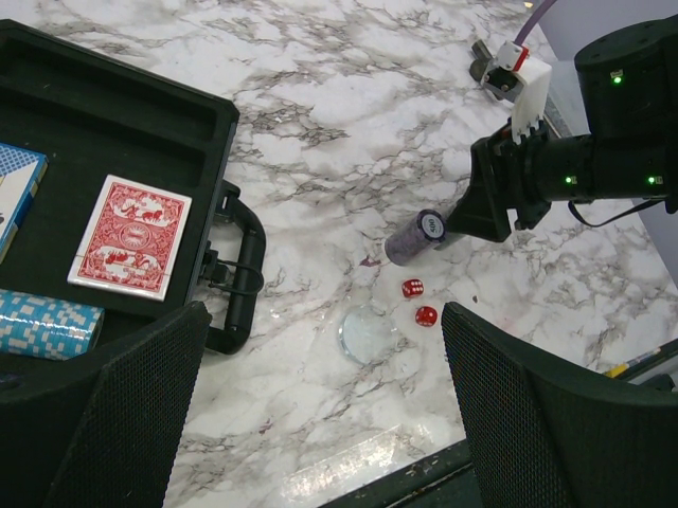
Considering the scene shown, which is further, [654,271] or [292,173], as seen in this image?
[654,271]

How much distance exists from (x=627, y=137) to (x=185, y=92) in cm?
37.4

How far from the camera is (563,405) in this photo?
0.068 meters

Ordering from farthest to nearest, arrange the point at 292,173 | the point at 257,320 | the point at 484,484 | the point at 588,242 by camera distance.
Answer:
the point at 588,242 → the point at 292,173 → the point at 257,320 → the point at 484,484

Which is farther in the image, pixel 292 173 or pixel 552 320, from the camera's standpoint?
pixel 552 320

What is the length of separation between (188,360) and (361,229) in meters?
0.362

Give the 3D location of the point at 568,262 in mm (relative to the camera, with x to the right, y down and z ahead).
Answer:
(334, 6, 610)

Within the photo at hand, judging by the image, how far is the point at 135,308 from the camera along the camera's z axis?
301 mm

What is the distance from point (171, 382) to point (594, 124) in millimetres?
335

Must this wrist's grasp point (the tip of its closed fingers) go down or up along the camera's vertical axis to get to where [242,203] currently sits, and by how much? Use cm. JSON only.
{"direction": "up", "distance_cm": 7.1}

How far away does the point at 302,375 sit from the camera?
15.37 inches

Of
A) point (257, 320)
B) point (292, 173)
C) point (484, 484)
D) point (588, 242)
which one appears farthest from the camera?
point (588, 242)

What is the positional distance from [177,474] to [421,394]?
24.1cm

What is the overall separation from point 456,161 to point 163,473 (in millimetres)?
558

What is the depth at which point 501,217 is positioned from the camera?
397mm

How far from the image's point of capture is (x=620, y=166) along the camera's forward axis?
1.034 feet

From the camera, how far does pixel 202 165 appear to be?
375 mm

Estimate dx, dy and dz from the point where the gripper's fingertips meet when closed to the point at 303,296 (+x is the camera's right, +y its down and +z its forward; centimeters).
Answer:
(-3.3, 1.9, 27.0)

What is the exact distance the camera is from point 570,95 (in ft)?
2.356

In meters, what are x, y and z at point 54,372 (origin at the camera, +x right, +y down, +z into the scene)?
(-0.061, 0.024, 0.086)

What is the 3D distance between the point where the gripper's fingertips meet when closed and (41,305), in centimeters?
22.5

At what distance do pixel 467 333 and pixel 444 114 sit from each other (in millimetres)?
564

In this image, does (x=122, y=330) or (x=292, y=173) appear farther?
(x=292, y=173)

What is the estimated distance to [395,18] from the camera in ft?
2.156

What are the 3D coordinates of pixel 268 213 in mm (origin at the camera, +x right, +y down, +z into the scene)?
(-78, -48, 437)

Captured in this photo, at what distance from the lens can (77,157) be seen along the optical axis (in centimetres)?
32.3

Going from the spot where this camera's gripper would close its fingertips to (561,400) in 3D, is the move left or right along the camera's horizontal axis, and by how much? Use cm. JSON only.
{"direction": "right", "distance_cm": 4.3}
